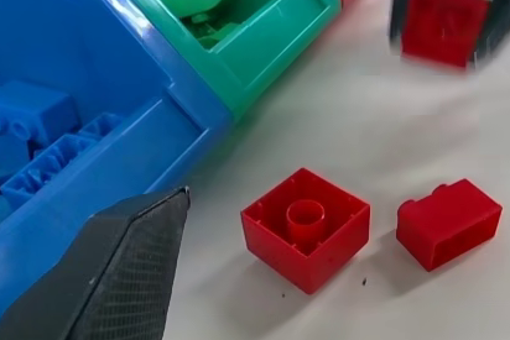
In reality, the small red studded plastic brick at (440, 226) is 0.024m wide.
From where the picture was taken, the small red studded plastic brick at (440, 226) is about 0.169m away.
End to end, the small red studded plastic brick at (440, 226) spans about 0.035m.
